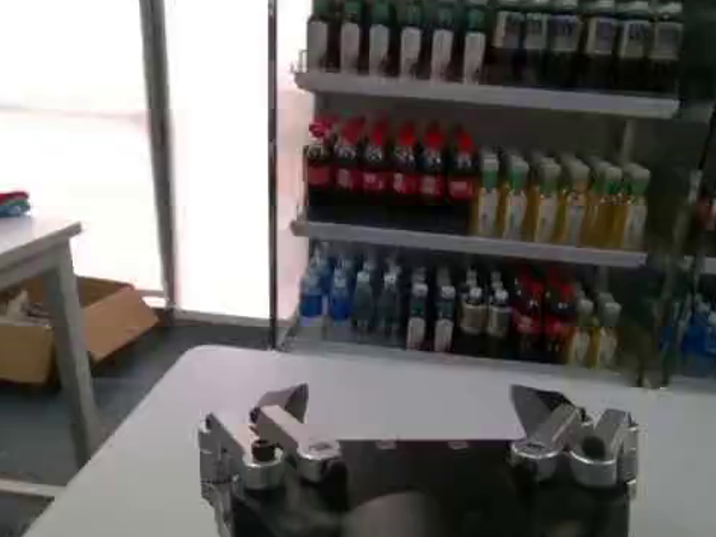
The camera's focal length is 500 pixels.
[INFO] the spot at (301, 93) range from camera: 158 centimeters.
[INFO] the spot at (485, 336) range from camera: 133 centimeters.
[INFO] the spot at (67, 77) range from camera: 195 centimeters.
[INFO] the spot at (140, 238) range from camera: 211 centimeters.
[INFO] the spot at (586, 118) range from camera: 147 centimeters.
